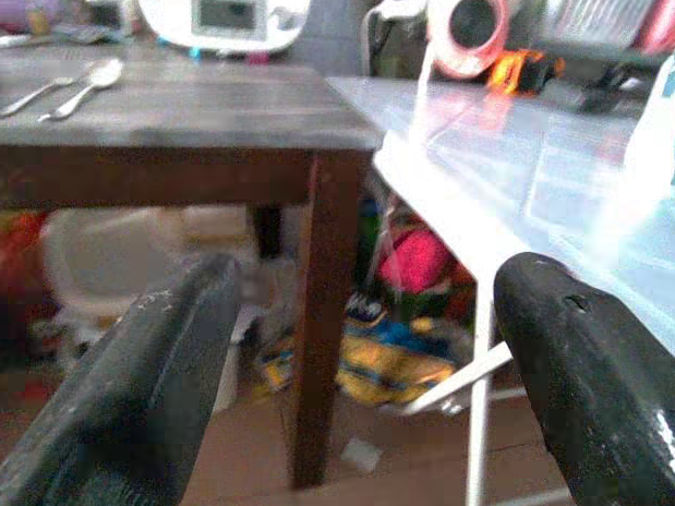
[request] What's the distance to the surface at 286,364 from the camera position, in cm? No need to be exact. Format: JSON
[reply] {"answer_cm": 94}
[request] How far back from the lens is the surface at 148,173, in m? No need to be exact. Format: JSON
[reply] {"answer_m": 0.43}
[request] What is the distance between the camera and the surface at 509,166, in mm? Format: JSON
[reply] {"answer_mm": 398}
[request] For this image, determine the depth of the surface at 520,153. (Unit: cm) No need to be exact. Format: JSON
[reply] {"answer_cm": 44}
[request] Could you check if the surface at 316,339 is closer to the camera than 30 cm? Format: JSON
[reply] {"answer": false}
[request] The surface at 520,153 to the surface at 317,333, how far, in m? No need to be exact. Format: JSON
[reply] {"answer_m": 0.34}
